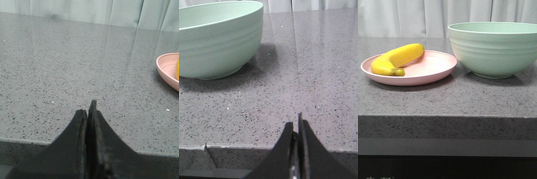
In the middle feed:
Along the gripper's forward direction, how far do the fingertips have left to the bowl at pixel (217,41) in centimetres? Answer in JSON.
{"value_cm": 13.4}

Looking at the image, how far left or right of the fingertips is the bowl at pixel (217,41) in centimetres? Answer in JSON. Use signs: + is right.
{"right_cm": -9.9}

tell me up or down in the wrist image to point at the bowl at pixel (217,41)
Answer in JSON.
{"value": "up"}

